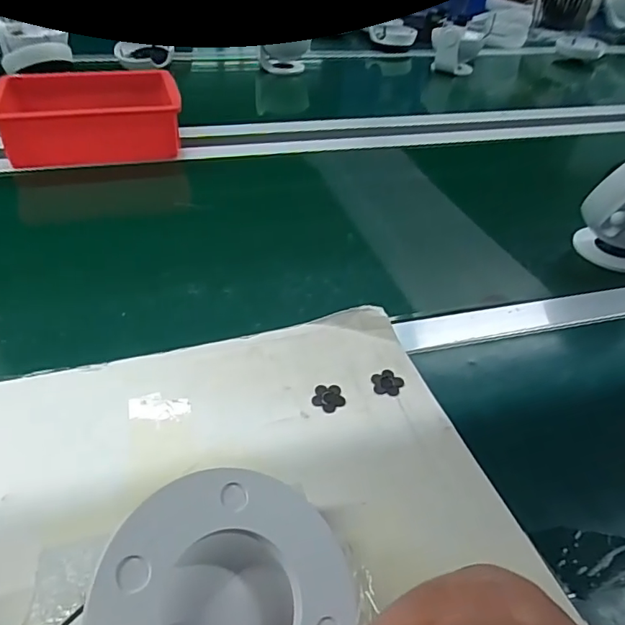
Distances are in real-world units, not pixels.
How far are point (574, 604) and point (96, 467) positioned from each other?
31.4 centimetres

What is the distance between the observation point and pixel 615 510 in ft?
1.181

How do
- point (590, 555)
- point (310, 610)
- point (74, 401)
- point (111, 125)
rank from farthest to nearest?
point (111, 125), point (74, 401), point (590, 555), point (310, 610)

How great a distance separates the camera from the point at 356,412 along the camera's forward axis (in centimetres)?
41.1

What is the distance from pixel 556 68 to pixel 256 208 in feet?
3.658

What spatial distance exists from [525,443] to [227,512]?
10.89 inches

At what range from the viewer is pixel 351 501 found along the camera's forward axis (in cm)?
34.9

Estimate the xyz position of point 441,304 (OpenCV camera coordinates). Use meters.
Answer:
(0.131, -0.008, 0.530)

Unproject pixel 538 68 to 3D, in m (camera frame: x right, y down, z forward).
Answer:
(0.690, -0.745, 1.591)

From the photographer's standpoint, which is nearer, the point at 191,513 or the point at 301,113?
the point at 191,513

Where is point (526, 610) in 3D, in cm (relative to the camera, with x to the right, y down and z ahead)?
(7.8, 10.8, 18.9)

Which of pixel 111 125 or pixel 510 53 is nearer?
pixel 111 125

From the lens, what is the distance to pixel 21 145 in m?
0.676

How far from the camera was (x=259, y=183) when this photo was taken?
766 mm

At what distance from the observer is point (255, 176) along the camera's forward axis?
777mm

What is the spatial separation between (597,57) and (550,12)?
0.600 metres

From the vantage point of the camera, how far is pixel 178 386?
0.417 metres

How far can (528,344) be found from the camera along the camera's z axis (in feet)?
1.590

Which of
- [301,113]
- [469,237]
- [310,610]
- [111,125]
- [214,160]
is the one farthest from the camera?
[301,113]

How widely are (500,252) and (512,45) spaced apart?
3.658 feet

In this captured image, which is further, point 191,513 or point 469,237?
point 469,237

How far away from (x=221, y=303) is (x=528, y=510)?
314 mm

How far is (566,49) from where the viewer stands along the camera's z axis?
132.9 cm
